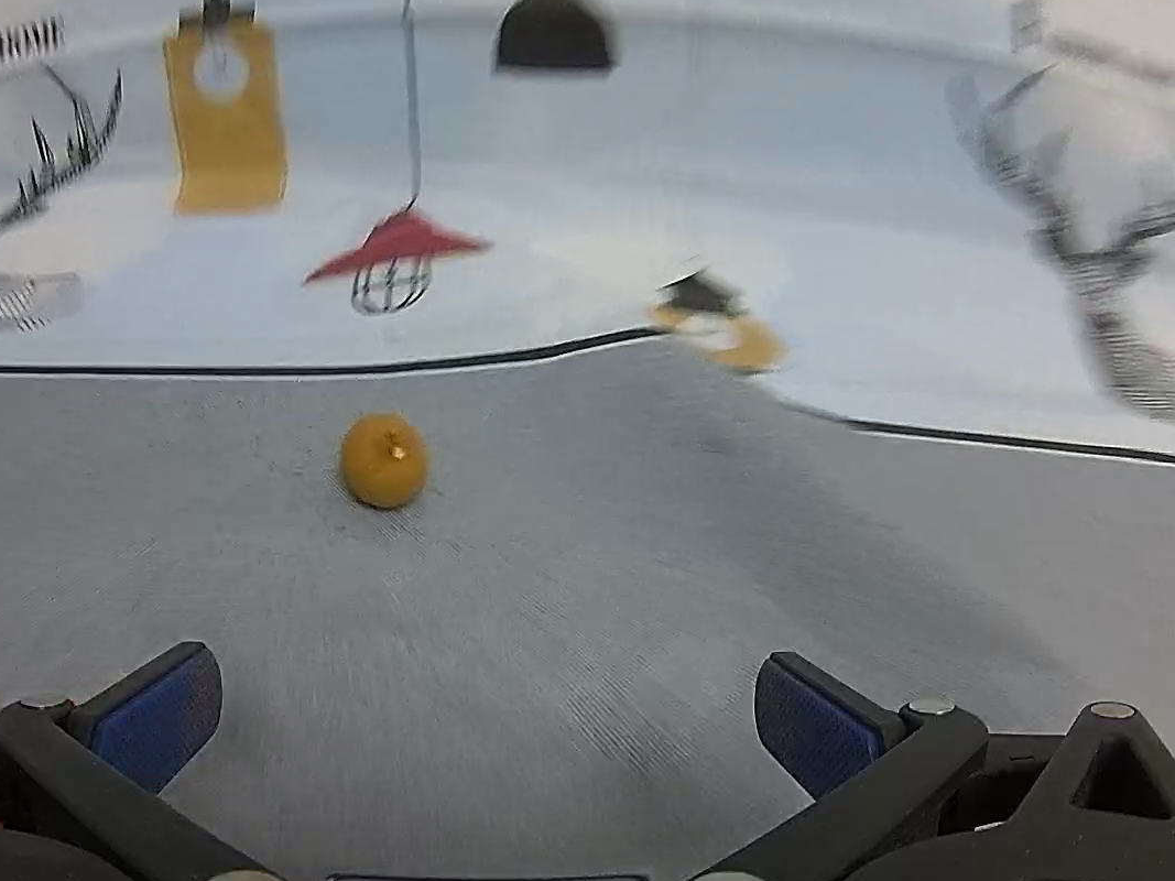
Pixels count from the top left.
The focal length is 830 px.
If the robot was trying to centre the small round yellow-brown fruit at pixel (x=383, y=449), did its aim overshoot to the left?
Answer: no
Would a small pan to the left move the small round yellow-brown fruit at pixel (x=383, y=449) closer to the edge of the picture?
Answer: no
